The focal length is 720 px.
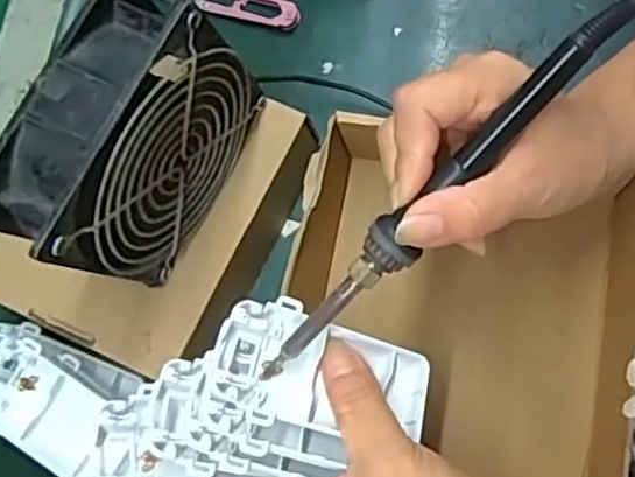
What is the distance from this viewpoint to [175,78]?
316 millimetres

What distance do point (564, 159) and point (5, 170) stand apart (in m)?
0.228

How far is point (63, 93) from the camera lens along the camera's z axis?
0.991ft

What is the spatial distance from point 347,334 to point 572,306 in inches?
6.27

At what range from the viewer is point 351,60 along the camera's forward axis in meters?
0.467

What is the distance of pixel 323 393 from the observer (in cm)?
31.8

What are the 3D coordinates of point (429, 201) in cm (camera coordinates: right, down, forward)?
(4.3, -1.4, 27.0)

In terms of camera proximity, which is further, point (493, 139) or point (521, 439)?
point (521, 439)

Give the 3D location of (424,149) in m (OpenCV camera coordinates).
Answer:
(0.042, -0.035, 0.275)

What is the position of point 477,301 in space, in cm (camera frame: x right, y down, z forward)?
(9.6, 3.7, 42.0)

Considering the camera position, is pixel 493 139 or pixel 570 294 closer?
pixel 493 139

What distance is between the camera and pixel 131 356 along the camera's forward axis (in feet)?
1.309

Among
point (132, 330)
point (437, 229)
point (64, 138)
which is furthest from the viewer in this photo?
point (132, 330)

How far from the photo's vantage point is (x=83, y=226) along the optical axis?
31.0cm

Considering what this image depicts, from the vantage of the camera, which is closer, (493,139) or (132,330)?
(493,139)

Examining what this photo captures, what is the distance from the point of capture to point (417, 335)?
16.59 inches

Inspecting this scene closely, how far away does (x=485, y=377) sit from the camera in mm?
415

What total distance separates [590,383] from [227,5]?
1.096 feet

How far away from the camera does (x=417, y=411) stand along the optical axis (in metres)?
0.326

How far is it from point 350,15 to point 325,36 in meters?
0.023

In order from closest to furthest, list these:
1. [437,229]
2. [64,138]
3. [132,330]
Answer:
1. [437,229]
2. [64,138]
3. [132,330]

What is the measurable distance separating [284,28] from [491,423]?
0.282 meters

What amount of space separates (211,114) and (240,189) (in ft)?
0.221
